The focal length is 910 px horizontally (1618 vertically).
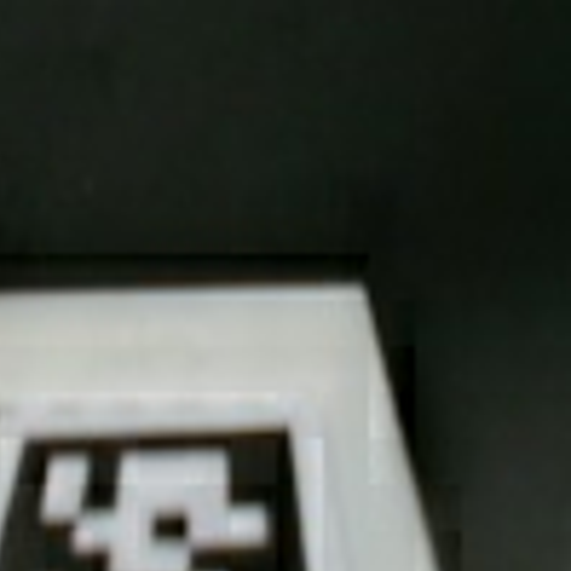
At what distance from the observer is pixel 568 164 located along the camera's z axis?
87 mm

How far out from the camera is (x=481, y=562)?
94mm

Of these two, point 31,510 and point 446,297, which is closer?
point 31,510

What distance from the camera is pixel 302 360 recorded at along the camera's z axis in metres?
0.078

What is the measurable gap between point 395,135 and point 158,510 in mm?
33

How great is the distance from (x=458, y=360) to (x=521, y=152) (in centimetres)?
1.3

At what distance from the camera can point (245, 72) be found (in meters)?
0.084

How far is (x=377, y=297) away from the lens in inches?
3.50

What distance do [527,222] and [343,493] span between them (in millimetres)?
30

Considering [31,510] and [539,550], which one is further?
[539,550]

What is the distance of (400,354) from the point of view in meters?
0.090

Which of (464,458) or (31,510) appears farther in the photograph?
(464,458)

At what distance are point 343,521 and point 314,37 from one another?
0.096 ft

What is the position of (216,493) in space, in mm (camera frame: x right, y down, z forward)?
(-5, 9, 67)

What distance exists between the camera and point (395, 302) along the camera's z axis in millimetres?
89

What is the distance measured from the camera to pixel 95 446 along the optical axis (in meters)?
0.070

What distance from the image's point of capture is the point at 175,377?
0.252 feet

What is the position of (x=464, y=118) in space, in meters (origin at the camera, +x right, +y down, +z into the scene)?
(0.017, -0.009, 0.086)

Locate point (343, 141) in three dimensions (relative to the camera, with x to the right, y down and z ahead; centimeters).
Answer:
(0.5, -0.8, 8.6)
